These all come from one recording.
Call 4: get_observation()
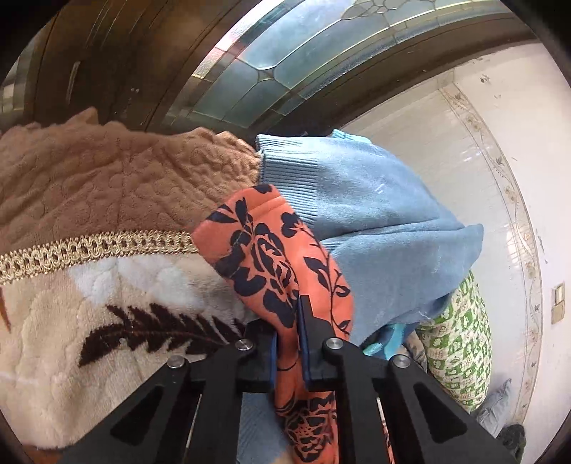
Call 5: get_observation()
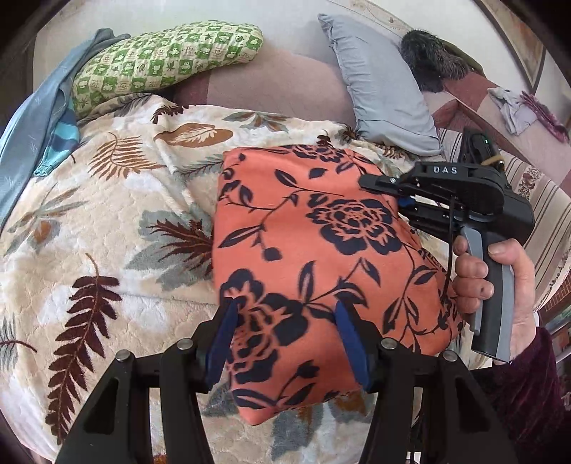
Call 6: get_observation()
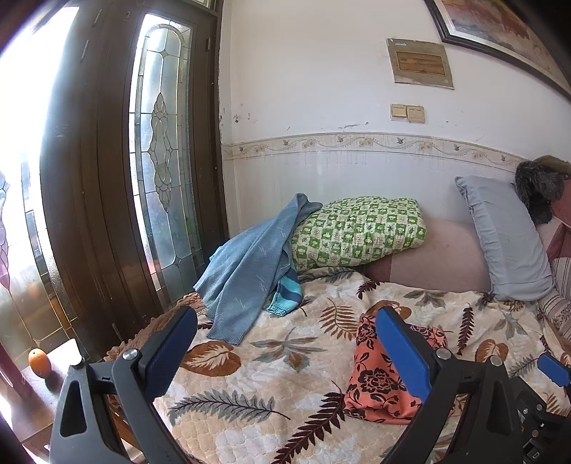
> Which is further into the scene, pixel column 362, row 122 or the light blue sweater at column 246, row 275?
Pixel column 362, row 122
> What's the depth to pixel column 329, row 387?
37.3 centimeters
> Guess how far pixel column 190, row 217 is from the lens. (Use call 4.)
14.5 centimeters
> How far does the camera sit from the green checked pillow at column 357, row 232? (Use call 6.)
73.8 centimeters
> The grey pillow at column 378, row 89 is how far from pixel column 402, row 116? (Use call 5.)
11.1 centimeters
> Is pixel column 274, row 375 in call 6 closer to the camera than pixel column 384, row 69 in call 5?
Yes
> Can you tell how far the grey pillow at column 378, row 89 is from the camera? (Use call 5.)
46.6 centimeters
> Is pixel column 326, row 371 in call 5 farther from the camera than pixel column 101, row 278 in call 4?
Yes
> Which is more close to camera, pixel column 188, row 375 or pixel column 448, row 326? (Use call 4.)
Pixel column 188, row 375
